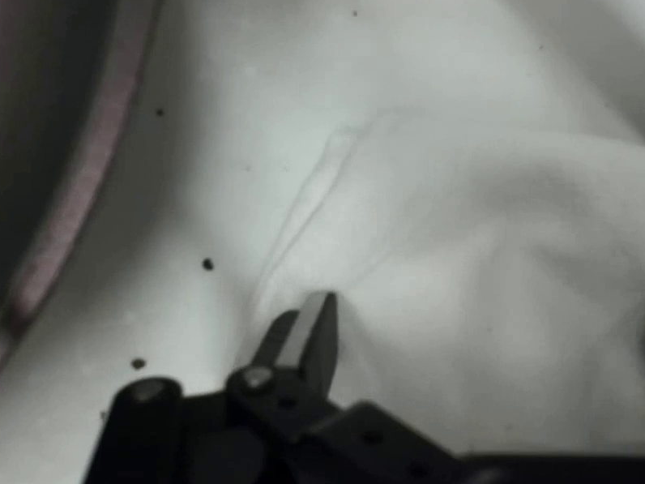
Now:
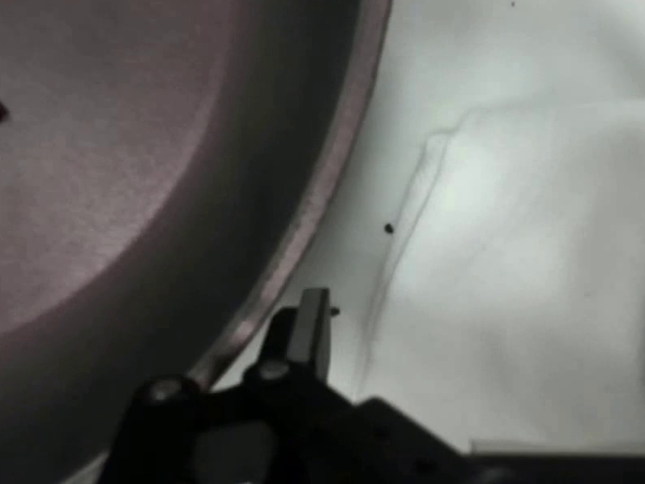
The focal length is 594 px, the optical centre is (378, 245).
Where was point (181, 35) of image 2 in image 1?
out of view
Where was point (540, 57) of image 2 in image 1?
[386, 75]
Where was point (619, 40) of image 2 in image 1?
[471, 63]
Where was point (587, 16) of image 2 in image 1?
[437, 33]
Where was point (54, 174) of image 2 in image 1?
out of view
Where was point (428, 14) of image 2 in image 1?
[257, 16]
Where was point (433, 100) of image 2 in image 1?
[262, 116]
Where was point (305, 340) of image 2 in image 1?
on the gripper
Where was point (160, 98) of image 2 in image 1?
out of view
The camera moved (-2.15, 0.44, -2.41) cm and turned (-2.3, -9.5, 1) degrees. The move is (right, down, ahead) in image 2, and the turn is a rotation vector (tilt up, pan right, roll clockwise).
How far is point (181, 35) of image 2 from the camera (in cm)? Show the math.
In image 1: out of view, so can't triangulate
Depth ≈ 17.5 cm
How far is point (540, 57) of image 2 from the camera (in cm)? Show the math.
In image 1: (386, 75)
Lens distortion: small
With the camera's turn undone = (386, 75) rotated by (2.3, 9.5, -1) degrees = (483, 45)
Shift in x = 483 - 540 = -57 px
Pixels from centre = 483 - 378 = 105 px
Depth = (focal length · move right - pixels from centre · move ahead) / shift = (594 · (-2.15) - 105 · (-2.41)) / (-57) = (-1277.1 - (-253.05)) / (-57) = -1024.05 / (-57) = 18.0 cm
